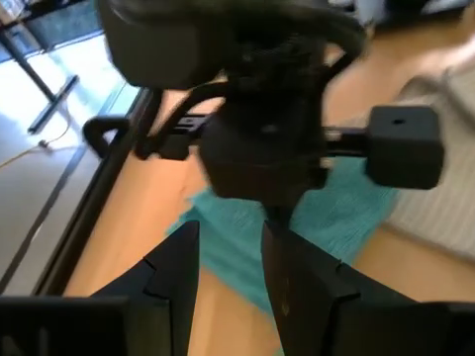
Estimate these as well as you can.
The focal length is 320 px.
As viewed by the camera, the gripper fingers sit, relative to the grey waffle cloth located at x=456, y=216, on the left.
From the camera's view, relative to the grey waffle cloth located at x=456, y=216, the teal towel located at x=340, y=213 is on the left.
